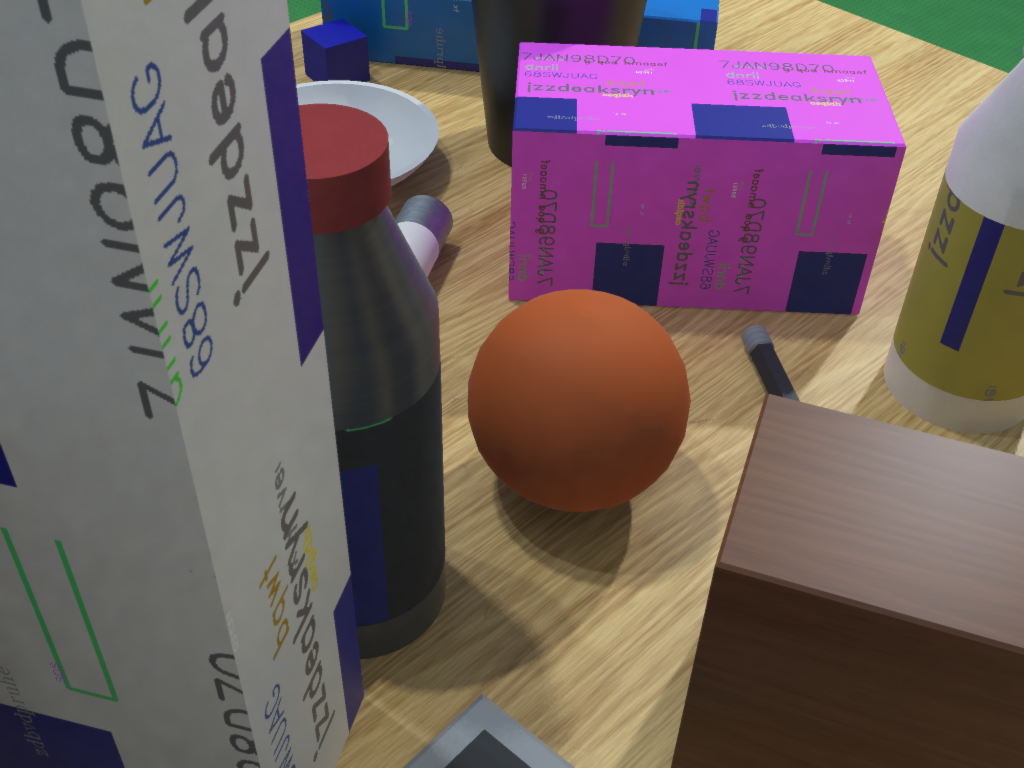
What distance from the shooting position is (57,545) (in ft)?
0.668

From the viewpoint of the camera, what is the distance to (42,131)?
0.470ft

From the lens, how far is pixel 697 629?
33.2 centimetres

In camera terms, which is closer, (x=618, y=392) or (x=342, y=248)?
(x=342, y=248)

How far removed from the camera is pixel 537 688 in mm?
316

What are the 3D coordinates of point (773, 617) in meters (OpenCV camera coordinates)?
(0.055, 0.049, 0.245)

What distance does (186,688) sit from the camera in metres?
0.225

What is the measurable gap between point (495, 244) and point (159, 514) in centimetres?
29.3

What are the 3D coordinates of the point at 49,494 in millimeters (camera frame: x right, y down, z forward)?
(-77, 18, 194)

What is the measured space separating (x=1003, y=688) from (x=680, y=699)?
9.9 centimetres

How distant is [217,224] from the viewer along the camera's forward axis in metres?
0.173

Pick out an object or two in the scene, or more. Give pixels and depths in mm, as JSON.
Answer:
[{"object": "box", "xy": [700, 176], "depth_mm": 401}]

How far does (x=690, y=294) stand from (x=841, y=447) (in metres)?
0.176

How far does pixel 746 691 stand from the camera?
0.264m

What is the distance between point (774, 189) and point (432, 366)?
7.18 inches

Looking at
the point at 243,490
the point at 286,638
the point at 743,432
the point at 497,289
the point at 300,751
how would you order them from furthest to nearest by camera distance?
the point at 497,289 → the point at 743,432 → the point at 300,751 → the point at 286,638 → the point at 243,490

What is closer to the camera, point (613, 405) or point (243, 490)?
point (243, 490)

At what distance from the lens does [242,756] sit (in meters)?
0.238
